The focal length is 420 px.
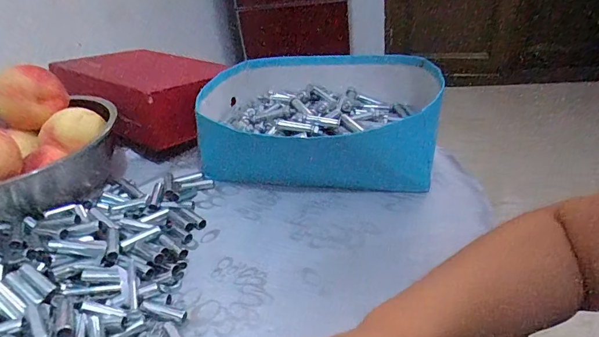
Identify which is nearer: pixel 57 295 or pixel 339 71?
pixel 57 295

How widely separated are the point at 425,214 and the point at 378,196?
0.055 meters

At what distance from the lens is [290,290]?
37.0cm

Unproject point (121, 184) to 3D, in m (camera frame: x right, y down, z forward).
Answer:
(-0.221, 0.020, 0.516)

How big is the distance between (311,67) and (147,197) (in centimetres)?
30.7

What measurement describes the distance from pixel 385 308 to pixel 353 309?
0.272 ft

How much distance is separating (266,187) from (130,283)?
0.642ft

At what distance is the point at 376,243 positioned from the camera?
41.0 cm

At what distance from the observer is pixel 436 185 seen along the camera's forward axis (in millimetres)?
476

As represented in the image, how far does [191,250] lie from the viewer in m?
0.428

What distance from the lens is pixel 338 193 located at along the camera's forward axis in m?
0.482

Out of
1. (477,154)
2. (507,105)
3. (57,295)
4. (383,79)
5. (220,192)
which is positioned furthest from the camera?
(383,79)

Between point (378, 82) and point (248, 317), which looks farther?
point (378, 82)

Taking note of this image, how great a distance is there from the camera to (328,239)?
419 millimetres

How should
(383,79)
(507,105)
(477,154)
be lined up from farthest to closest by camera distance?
(383,79) → (477,154) → (507,105)

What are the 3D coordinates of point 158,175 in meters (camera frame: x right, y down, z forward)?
(-0.188, 0.009, 0.558)

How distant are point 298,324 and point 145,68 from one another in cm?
59.0

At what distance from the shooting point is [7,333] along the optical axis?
30.9 centimetres

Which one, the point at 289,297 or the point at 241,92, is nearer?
the point at 289,297

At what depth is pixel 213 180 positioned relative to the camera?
0.525 m

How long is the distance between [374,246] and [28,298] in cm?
30.2

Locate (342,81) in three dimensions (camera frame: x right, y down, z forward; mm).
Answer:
(64, -130, 622)

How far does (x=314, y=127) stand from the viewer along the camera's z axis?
483mm
